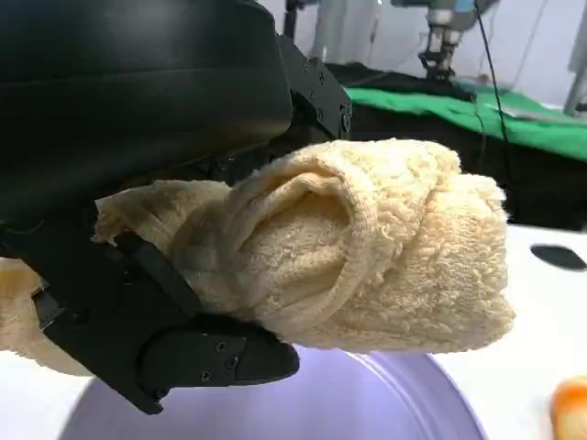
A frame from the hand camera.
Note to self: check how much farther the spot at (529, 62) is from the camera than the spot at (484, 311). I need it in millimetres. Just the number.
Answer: 1528
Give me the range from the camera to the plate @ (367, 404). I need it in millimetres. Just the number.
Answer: 207
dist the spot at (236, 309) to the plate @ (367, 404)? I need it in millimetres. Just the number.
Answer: 149
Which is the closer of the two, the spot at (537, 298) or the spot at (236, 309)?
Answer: spot at (236, 309)
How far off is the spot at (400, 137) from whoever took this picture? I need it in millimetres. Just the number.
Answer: 745
